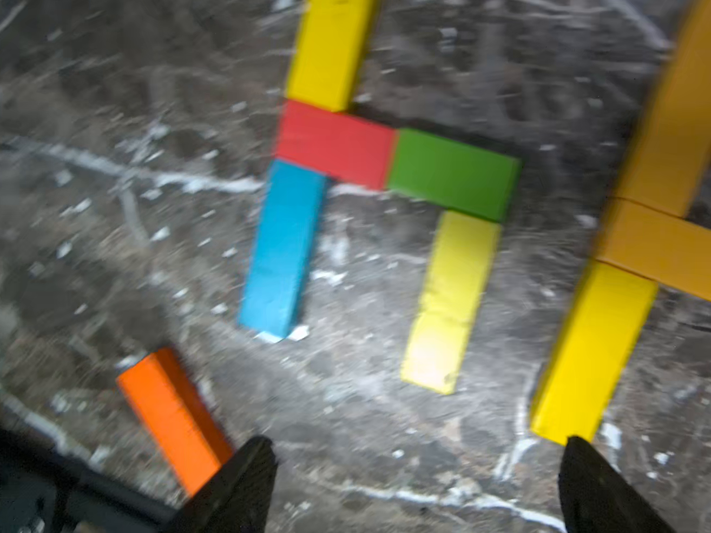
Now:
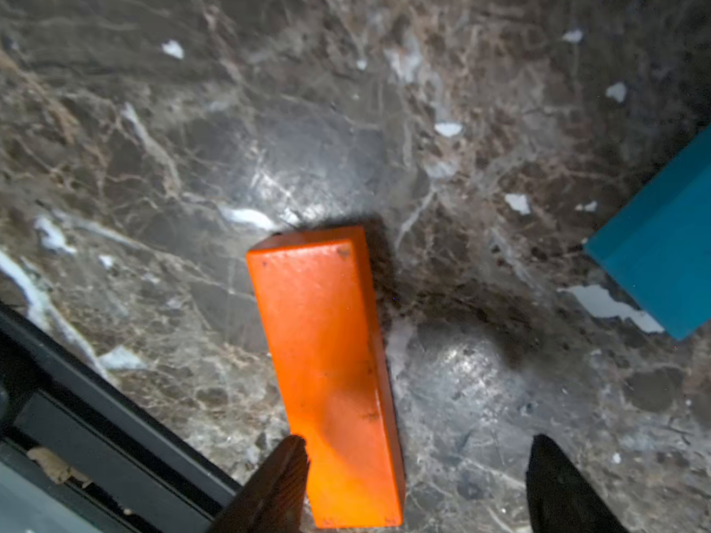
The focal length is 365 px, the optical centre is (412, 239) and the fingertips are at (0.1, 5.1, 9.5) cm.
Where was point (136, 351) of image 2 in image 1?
[106, 445]
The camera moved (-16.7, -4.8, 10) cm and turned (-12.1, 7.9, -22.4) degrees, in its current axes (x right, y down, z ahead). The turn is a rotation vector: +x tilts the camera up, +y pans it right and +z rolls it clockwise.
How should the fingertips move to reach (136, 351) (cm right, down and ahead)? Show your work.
Same point in image 1: (106, 445)
Lens distortion: small
With the camera's turn undone = (106, 445) rotated by (12.1, -7.9, 22.4) degrees = (-15, 229)
Disparity in x = -15 - 136 = -151 px
Pixels from centre = -15 - 412 = -427 px
Depth = (focal length · move right - pixels from centre · move ahead) / disparity = (365 · (-16.7) - (-427) · 10) / (-151) = (-6095.5 - (-4270)) / (-151) = -1825.5 / (-151) = 12.1 cm
Right of the camera ≈ -9.2 cm
Down from the camera ≈ 3.5 cm
Offset = (right, down, depth) - fingertips = (-9.2, 3.5, 12.1) - (0.1, 5.1, 9.5) = (-9.3, -1.6, 2.6) cm
Would closing now pinch that exact spot? no
